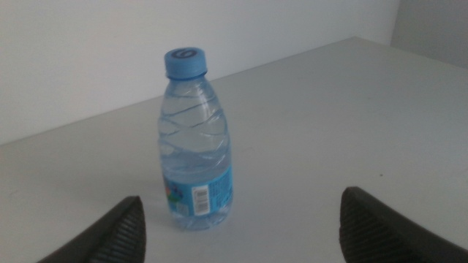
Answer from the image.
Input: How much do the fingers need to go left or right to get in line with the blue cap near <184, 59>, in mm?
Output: left: 41 mm
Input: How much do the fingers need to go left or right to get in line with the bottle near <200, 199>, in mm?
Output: left: 34 mm
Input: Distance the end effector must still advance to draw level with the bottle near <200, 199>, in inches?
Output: 6.3 in
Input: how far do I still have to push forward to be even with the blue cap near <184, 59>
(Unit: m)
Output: 0.153 m
